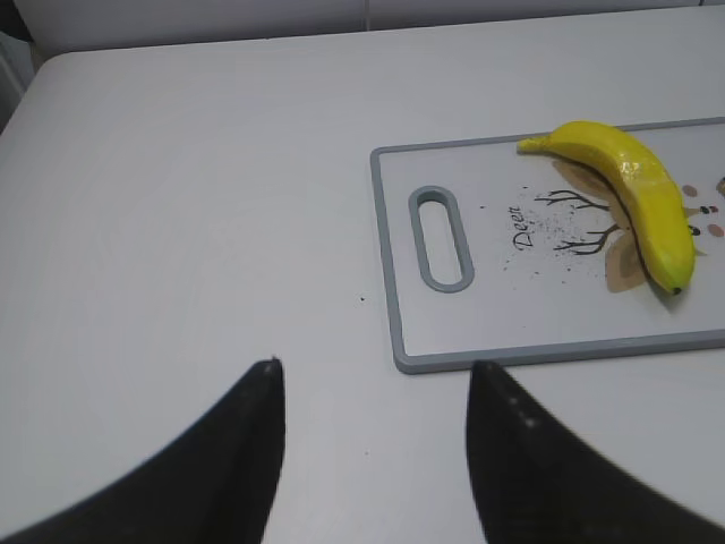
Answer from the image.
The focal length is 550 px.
required lateral move for the banana at (648, 193) = right
TCP to the banana at (648, 193) along tool axis = 12 inches
